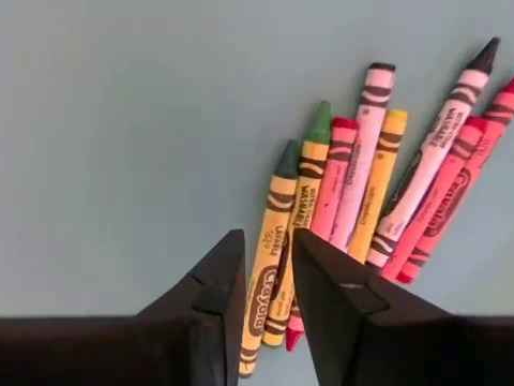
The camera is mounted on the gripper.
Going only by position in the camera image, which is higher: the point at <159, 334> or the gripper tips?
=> The gripper tips are higher in the camera image.
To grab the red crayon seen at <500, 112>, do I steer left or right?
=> My answer: right.
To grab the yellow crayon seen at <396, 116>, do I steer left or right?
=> My answer: right.
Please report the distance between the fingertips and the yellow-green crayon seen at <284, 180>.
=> About 2.4 centimeters.
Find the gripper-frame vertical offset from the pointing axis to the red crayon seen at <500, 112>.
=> In the gripper's own frame, the vertical correction needed to align with the red crayon seen at <500, 112> is 3.9 centimeters up.
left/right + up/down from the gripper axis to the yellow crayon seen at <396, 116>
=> The gripper should go 4.5 centimeters right and 3.8 centimeters up.
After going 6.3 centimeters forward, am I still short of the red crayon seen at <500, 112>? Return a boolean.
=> False
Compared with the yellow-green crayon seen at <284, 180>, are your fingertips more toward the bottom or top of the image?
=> The fingertips are closer to the bottom edge than the yellow-green crayon seen at <284, 180>.
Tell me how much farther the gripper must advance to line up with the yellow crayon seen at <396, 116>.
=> That'd be 2.6 centimeters.
